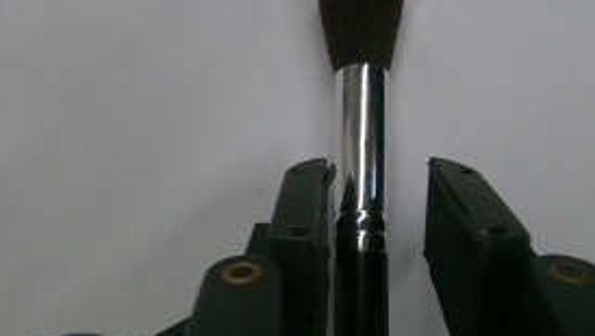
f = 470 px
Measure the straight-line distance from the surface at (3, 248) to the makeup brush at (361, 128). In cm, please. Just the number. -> 9
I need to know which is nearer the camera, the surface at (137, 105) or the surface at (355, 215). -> surface at (355, 215)
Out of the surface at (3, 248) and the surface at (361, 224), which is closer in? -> surface at (361, 224)
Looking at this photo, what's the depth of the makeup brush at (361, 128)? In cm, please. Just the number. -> 10
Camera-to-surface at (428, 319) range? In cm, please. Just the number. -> 11
